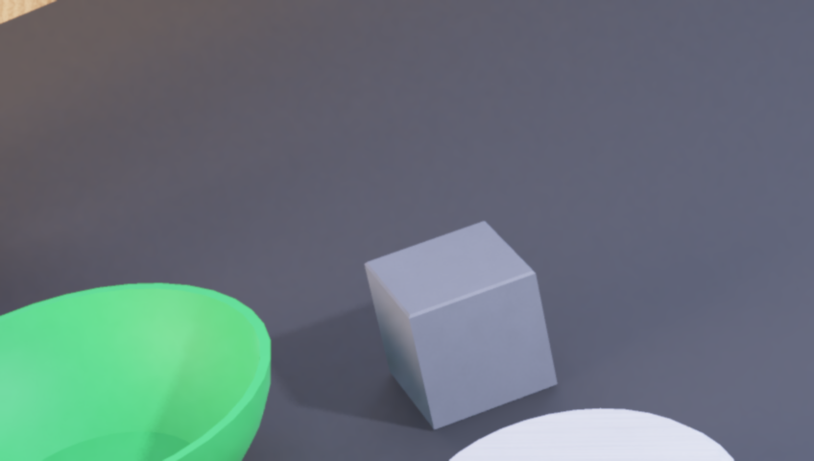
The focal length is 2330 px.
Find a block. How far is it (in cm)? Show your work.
Position in the image: (462, 324)
Edge pixels: (433, 239), (492, 408)
Apparent span = sqrt((492 - 433)^2 + (408 - 239)^2) = 179 px
Actual span: about 5.3 cm
Depth = focal length * actual span / apparent span = 2330 * 5.3 / 179 = 69.0 cm
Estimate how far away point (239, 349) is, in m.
0.68
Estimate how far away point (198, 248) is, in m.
0.81
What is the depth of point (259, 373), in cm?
64.2
